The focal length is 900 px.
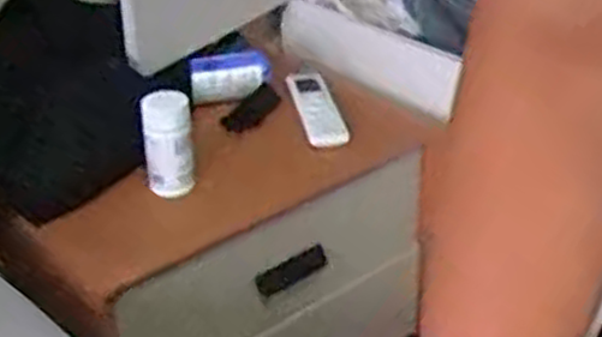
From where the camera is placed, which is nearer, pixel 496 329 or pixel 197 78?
pixel 496 329

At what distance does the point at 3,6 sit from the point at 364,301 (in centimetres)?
59.0

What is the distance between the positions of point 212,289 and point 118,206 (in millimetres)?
148

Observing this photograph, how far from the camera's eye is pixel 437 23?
1315 millimetres

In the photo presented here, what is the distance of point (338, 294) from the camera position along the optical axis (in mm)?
1150

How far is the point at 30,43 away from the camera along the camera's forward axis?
1.11 metres

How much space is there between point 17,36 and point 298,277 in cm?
45.2

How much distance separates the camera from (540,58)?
35.4cm

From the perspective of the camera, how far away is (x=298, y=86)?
3.982 feet

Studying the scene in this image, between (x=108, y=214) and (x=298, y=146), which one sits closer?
(x=108, y=214)

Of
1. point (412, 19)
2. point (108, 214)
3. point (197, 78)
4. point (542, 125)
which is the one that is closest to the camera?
point (542, 125)

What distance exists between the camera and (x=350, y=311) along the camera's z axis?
1178mm

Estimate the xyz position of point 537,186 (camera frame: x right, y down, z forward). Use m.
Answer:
(0.097, 0.007, 0.368)

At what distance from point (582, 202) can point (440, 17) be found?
98.2 cm

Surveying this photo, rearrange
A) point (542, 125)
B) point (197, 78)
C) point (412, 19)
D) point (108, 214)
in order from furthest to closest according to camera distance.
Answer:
point (412, 19) > point (197, 78) > point (108, 214) > point (542, 125)

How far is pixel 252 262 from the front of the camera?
103.3cm

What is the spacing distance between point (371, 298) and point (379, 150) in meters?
0.21

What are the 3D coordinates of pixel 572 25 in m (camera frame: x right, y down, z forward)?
(0.107, -0.056, 0.348)

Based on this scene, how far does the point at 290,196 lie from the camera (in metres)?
1.22

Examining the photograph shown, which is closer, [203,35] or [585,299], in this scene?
[585,299]

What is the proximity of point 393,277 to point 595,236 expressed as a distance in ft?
2.75

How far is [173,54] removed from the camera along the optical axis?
1182 mm

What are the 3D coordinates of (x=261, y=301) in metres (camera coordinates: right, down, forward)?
(-0.046, 0.155, 1.063)
